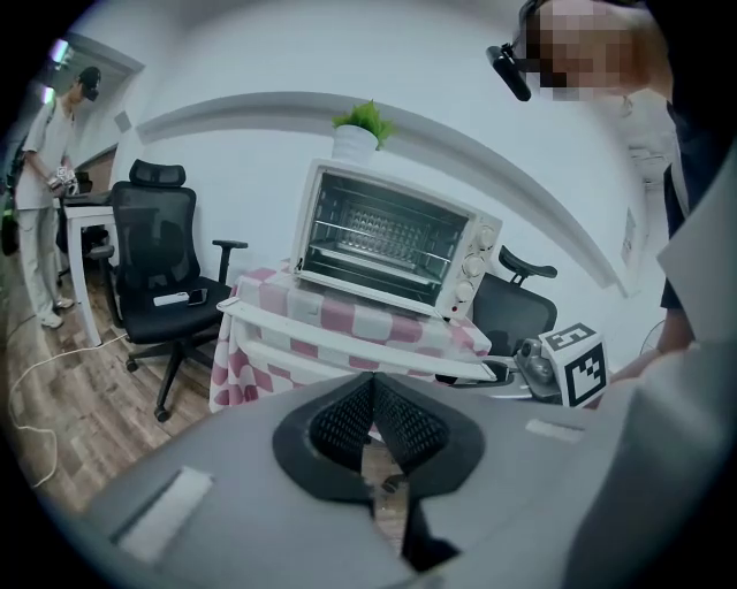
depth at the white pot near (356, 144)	31 centimetres.
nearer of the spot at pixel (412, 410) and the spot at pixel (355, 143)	The spot at pixel (412, 410).
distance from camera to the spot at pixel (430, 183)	78 centimetres.
